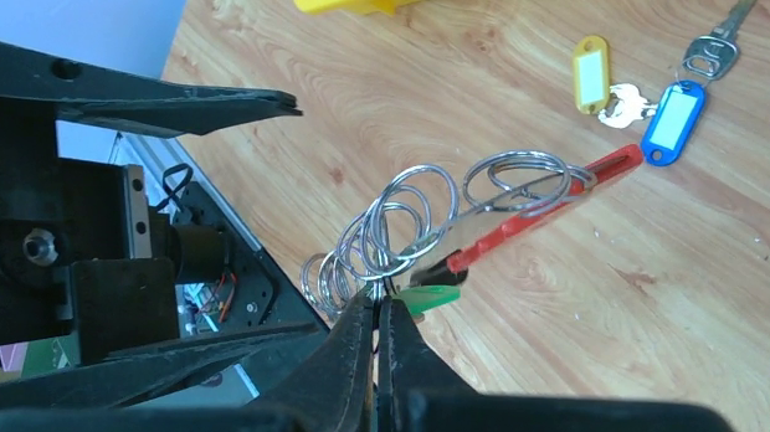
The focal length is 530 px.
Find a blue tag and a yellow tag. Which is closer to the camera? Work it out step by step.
Blue tag: at (682, 99), depth ≈ 29.3 cm
Yellow tag: at (591, 50), depth ≈ 32.8 cm
Compare the depths: 29.3 < 32.8
Answer: blue tag
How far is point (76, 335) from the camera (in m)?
0.20
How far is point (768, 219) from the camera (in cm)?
27.4
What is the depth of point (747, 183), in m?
0.28
